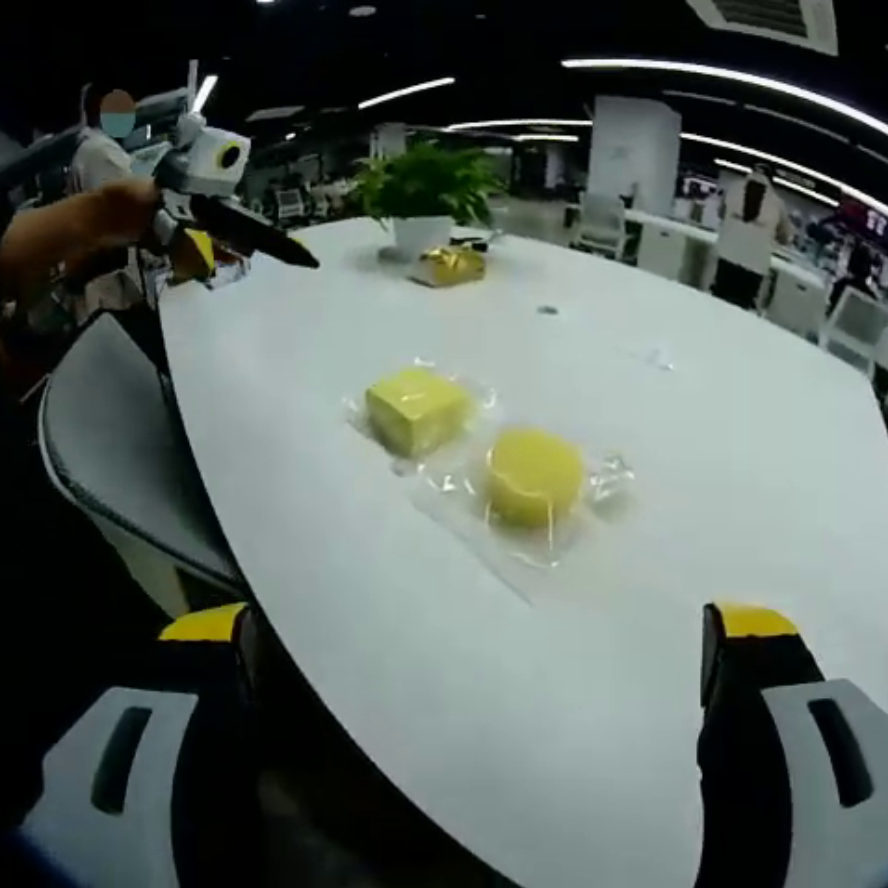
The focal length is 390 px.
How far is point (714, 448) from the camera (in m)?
0.38
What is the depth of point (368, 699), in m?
0.19
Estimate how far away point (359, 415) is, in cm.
41.5
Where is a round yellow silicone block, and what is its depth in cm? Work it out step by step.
Pixel: (537, 472)
Opposite edges: (535, 430), (535, 526)
Size in the image = 526 - 430 = 96 px
True size ~ 8.0 cm
Distance = focal length * true size / size in the image = 390 * 8.0 / 96 = 32.5 cm
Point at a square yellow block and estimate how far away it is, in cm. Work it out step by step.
Pixel: (418, 409)
Opposite edges: (376, 430), (461, 388)
Size in the image = sqrt((461 - 376)**2 + (430 - 388)**2) = 95 px
True size ~ 9.3 cm
Distance = focal length * true size / size in the image = 390 * 9.3 / 95 = 38.2 cm
